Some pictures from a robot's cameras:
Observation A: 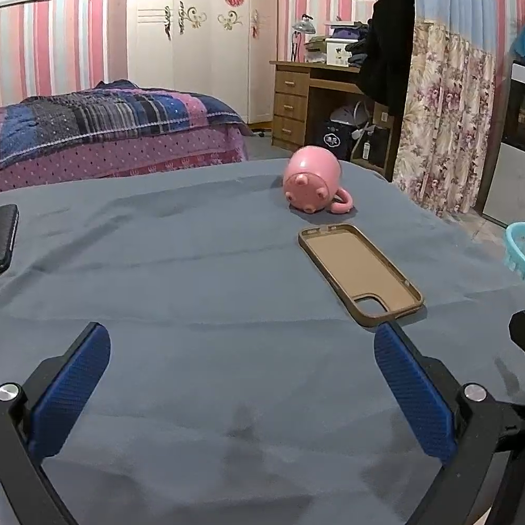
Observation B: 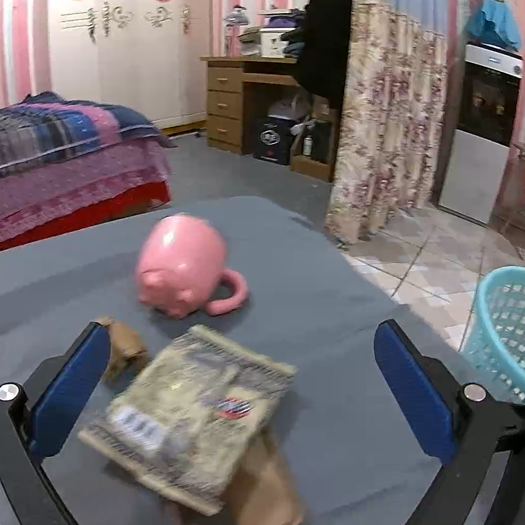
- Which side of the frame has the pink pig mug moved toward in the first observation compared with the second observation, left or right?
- right
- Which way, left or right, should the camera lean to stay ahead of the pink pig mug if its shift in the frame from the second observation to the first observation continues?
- right
